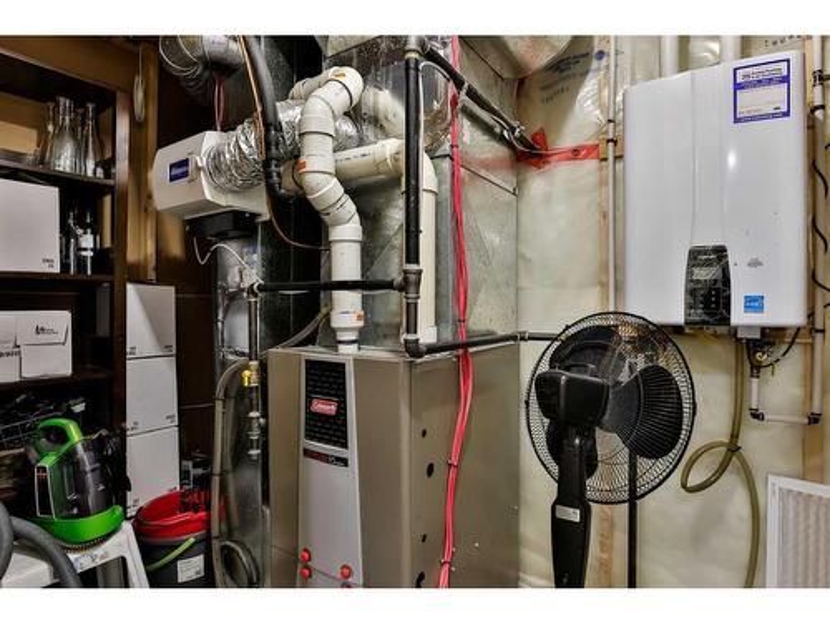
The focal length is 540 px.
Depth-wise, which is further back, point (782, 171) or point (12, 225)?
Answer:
point (12, 225)
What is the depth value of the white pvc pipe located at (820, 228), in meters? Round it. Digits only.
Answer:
1.2
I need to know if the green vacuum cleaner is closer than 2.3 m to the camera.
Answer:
Yep
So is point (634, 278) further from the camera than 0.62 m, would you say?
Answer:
Yep
